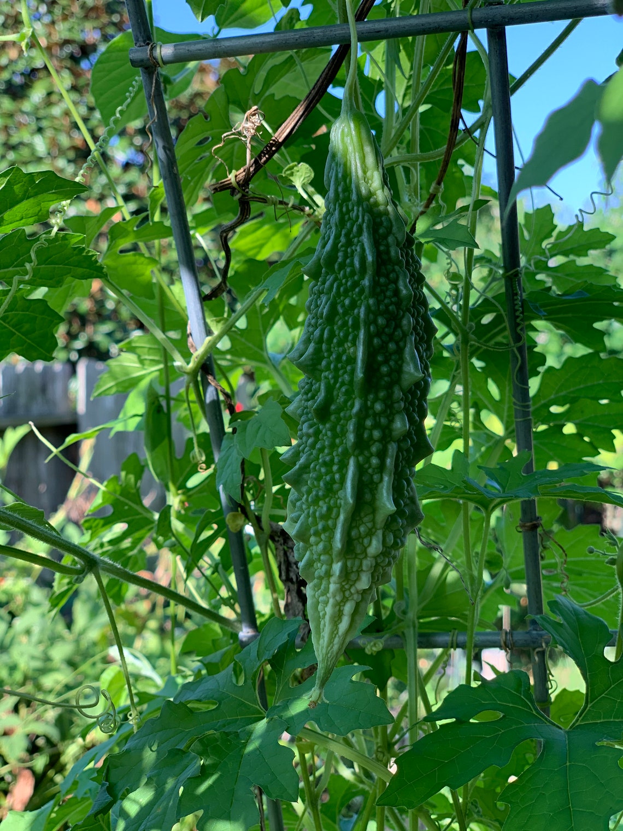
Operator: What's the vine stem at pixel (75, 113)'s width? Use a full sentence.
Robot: The width of the vine stem at pixel (75, 113) is 0.3 cm.
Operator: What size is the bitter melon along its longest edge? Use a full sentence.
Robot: The physical length of the bitter melon comes to roughly 20.9 cm.
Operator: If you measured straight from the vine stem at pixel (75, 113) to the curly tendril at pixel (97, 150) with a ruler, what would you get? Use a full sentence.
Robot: Going straight from the vine stem at pixel (75, 113) to the curly tendril at pixel (97, 150) covers 5.1 cm.
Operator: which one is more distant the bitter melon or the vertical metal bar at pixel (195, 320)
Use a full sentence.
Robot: Checking the bitter melon against the vertical metal bar at pixel (195, 320), the farther from the camera turns out to be the vertical metal bar.
